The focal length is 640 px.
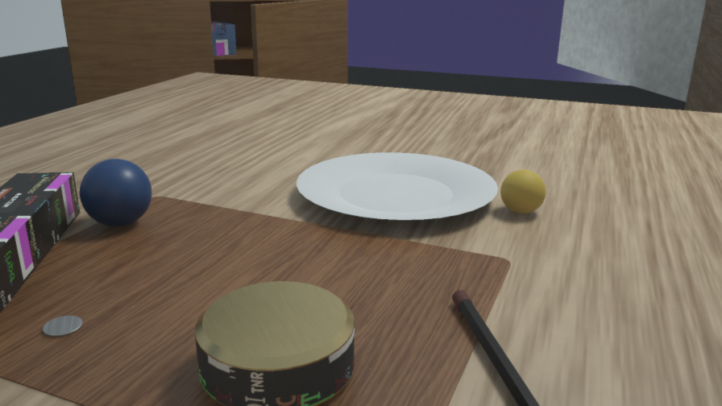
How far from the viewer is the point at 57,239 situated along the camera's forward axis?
20.02 inches

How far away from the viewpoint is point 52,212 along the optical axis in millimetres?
500

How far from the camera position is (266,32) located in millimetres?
1464

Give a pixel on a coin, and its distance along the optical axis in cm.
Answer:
(62, 326), 39.0 cm

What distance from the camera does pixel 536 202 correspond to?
0.56 meters

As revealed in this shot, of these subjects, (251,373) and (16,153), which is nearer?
(251,373)

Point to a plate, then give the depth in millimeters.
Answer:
(396,186), 628 millimeters

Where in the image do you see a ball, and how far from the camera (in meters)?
[115,192], 0.507 meters

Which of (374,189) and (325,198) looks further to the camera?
(374,189)

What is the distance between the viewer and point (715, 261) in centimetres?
49.1

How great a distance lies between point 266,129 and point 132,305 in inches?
18.10

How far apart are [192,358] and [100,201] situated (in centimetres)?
20.2

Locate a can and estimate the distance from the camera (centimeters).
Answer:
(275, 345), 31.6 centimeters

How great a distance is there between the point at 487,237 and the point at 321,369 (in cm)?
25.3

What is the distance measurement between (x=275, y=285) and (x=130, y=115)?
2.063 feet

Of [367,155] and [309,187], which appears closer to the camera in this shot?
[309,187]

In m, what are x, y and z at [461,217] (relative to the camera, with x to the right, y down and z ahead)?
(0.090, 0.013, 0.569)

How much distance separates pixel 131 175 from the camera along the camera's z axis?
518mm

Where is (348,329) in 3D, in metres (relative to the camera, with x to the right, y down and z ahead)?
(-0.007, 0.067, 0.334)

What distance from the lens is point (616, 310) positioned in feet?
1.38

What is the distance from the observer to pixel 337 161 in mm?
670
